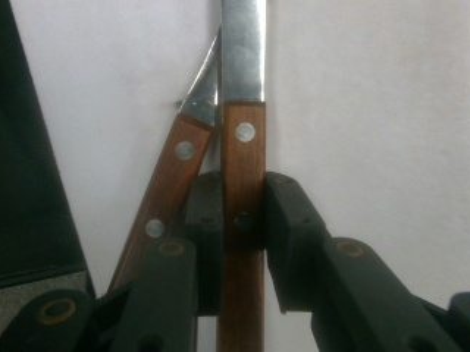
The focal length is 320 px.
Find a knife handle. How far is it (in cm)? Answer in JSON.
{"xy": [182, 153], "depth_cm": 9.6}
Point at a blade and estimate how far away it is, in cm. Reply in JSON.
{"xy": [243, 25], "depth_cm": 8.8}
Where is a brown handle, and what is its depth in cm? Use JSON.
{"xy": [241, 319], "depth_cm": 8.8}
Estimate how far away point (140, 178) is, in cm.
11.3
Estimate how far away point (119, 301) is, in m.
0.064
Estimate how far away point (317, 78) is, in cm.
11.3
